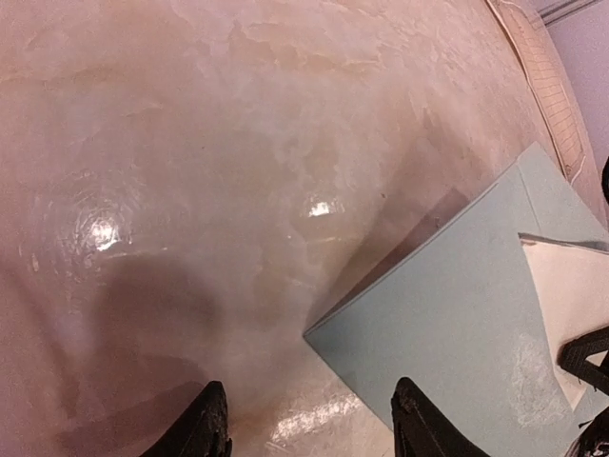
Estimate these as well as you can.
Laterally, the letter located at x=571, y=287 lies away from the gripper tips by 5.3 inches to the right.
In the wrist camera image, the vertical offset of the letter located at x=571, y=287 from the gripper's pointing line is 0.1 inches up.
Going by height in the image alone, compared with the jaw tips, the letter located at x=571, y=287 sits higher.
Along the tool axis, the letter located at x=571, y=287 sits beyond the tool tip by 1.7 inches.
